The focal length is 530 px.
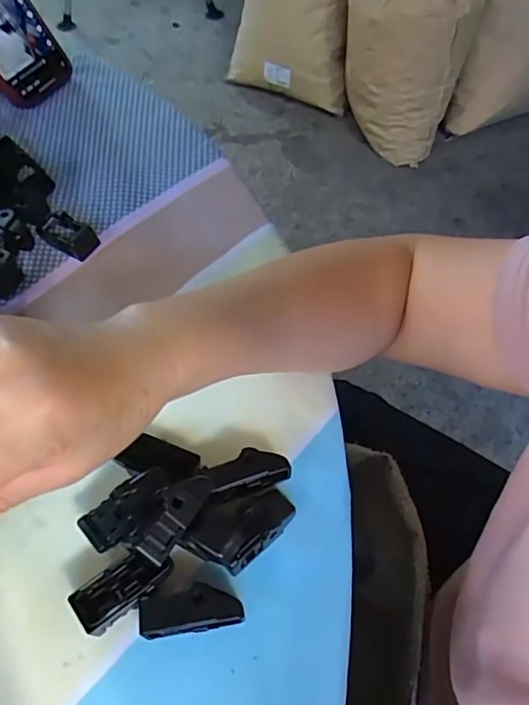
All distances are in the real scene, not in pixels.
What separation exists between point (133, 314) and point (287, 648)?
181 millimetres

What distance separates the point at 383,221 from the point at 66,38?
177.7 cm

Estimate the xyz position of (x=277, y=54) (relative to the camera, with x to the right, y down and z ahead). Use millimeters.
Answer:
(52, -1049, 1994)

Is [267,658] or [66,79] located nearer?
[267,658]

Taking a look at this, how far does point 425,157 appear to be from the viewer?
71.81 inches

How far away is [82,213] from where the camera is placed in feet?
1.419

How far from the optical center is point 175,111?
50.8 centimetres

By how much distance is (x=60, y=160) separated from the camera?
1.581ft

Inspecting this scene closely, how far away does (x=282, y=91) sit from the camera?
1976 millimetres

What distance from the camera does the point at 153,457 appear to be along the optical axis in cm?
28.5

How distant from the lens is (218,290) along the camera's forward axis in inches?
11.26

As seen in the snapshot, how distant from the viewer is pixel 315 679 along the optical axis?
246 millimetres

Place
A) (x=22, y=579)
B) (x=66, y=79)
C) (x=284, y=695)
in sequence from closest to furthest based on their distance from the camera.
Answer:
(x=284, y=695) < (x=22, y=579) < (x=66, y=79)

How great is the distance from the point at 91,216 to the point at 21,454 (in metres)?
0.289

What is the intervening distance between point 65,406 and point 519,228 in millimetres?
1828

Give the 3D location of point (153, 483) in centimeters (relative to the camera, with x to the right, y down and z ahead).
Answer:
(-5.7, 7.0, 27.3)

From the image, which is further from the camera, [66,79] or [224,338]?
[66,79]

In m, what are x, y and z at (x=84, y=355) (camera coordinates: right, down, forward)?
(-0.073, 0.003, 0.219)

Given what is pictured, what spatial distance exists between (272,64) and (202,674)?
6.356ft

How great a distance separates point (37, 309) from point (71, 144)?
196 millimetres

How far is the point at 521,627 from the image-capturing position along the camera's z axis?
0.248m

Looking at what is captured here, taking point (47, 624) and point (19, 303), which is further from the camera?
point (19, 303)

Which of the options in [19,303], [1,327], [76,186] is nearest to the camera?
[1,327]
